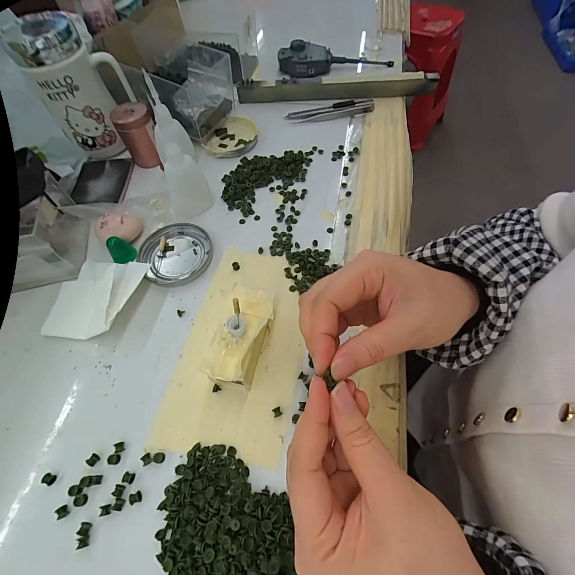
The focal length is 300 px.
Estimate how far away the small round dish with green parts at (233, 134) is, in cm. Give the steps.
Edges: (250, 119), (214, 157)
True span ≈ 7.3 cm
Span in the image = √((250 − 214)² + (157 − 119)²) = 52 px
Depth = focal length × true span / span in the image = 300 × 7.3 / 52 = 42.1 cm
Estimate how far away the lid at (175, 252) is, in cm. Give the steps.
Edges: (137, 253), (212, 253)
True span ≈ 8.2 cm
Span in the image = 212 − 137 = 75 px
Depth = focal length × true span / span in the image = 300 × 8.2 / 75 = 32.8 cm
